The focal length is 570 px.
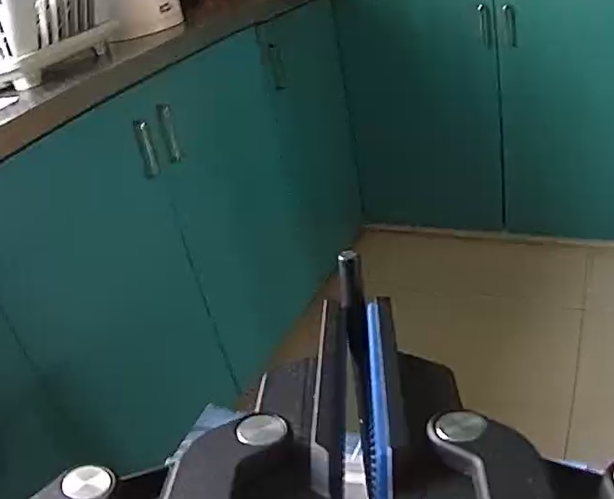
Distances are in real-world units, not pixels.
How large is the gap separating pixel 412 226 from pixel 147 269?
0.965 metres

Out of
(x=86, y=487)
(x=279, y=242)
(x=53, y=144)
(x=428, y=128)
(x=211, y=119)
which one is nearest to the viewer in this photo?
(x=86, y=487)

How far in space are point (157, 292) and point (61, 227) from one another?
241mm

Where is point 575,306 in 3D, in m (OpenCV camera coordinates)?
(0.665, 0.157, 1.318)

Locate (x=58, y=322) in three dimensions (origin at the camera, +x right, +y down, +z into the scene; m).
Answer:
(-0.361, 0.114, 0.775)

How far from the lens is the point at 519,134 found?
1.383 metres

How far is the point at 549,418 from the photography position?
1071 mm

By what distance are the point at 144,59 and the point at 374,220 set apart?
40.79 inches

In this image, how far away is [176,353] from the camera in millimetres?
1021

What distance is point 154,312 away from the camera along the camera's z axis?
96.0 cm

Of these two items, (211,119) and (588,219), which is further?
(588,219)

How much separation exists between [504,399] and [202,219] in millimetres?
721

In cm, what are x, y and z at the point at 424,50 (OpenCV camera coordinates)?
(29.5, -50.3, 136.9)

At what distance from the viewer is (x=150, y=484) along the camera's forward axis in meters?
0.078

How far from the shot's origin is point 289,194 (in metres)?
1.325

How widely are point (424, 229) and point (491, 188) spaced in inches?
10.34

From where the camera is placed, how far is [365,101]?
59.97 inches

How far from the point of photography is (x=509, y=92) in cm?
133.1

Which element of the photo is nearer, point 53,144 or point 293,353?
point 53,144

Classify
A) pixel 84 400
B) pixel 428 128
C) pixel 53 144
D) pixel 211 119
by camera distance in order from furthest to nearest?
1. pixel 428 128
2. pixel 211 119
3. pixel 84 400
4. pixel 53 144

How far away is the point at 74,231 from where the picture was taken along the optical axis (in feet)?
2.579

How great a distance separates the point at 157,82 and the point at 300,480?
0.905 m
